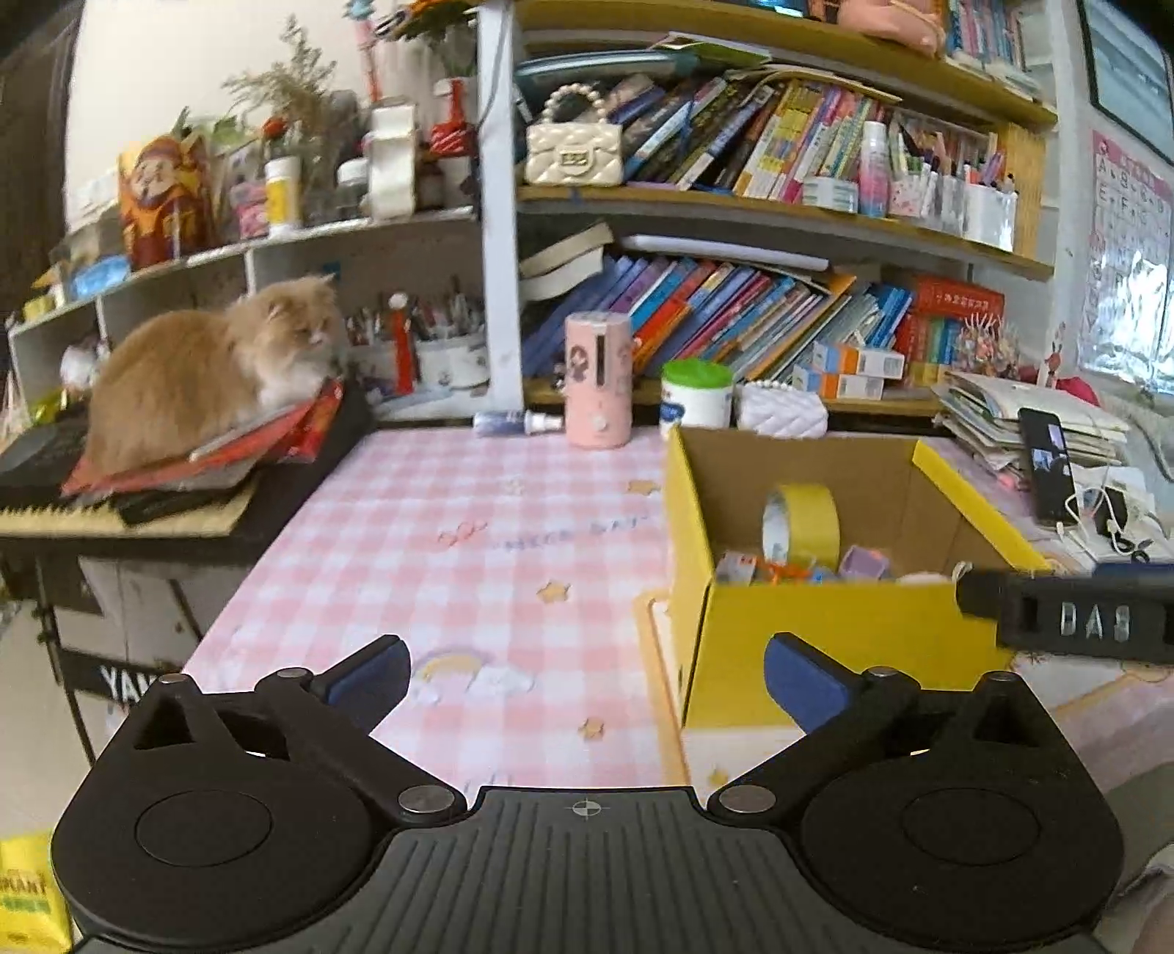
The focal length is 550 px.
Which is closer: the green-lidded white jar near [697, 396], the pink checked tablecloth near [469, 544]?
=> The pink checked tablecloth
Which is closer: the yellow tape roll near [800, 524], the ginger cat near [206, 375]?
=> The yellow tape roll
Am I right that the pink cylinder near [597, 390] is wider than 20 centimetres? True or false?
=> False
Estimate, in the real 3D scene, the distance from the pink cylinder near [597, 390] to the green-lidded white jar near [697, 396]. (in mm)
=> 122 millimetres
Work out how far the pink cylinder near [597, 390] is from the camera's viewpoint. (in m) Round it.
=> 0.66 metres
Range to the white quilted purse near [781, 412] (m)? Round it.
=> 0.69 metres
